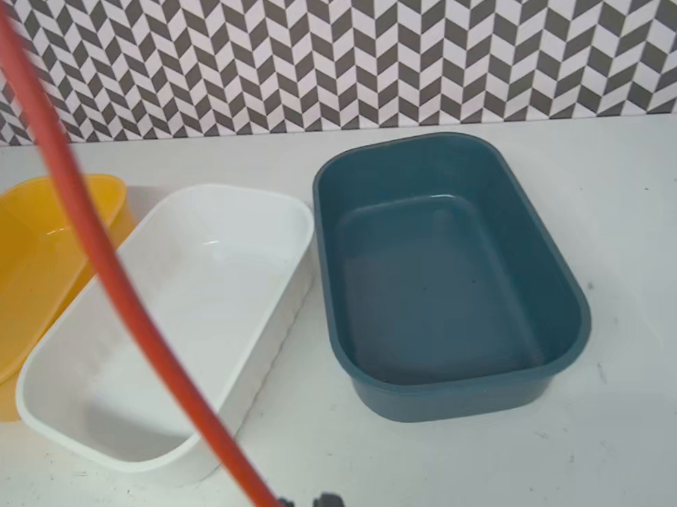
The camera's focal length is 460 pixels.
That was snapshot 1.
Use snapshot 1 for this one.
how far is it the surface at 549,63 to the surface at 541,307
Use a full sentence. The distance of the surface at 549,63 from the surface at 541,307 is about 29.4 cm.
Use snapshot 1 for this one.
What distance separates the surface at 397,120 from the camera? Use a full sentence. The camera is separated from the surface at 397,120 by 59.7 cm.
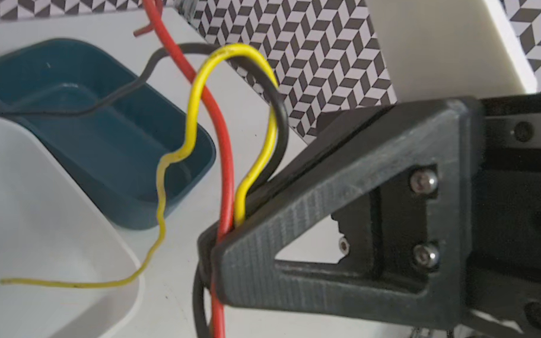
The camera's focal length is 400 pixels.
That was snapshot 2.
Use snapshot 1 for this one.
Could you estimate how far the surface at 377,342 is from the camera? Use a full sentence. Seen from the camera, the surface at 377,342 lies at a depth of 39.3 cm.
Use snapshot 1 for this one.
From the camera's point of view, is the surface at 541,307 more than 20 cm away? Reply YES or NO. YES
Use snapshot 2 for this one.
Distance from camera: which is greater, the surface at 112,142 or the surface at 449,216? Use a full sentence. Of the surface at 112,142 and the surface at 449,216, the one with the larger depth is the surface at 112,142.
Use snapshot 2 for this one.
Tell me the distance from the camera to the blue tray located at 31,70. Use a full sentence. The estimated depth of the blue tray located at 31,70 from the camera is 53.6 cm.
